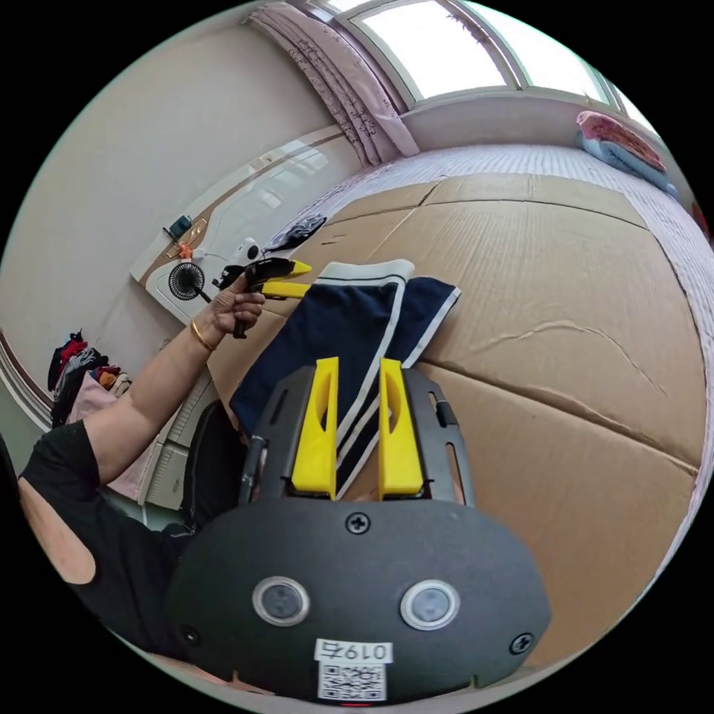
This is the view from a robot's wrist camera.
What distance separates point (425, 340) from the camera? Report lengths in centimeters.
33.2 centimeters
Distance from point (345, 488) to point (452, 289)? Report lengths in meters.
0.393 meters
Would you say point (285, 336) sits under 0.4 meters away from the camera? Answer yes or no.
no
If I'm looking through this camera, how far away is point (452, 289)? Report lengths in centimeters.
35.4 centimeters
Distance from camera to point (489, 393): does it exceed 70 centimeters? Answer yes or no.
no
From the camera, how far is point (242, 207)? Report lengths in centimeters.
148.6 centimeters
